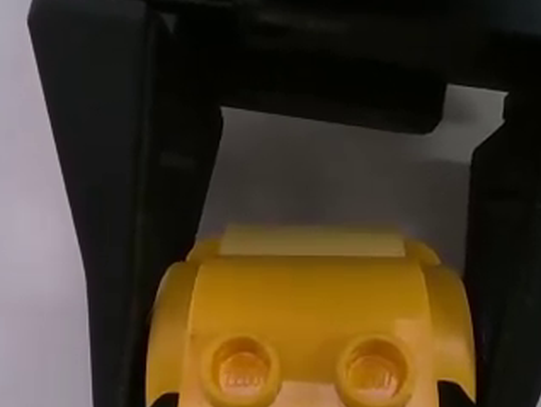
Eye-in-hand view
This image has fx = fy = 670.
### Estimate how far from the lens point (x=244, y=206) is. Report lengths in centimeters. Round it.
The camera is 16 centimeters from point (x=244, y=206).

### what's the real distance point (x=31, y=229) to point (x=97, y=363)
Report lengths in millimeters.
approx 57 millimeters

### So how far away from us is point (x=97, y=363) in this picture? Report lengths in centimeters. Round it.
Maybe 11 centimeters.

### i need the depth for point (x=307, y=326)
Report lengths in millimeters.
Close to 87 millimeters.

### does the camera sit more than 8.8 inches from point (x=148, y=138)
No

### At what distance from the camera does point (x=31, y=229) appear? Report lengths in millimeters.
Depth: 159 millimeters.

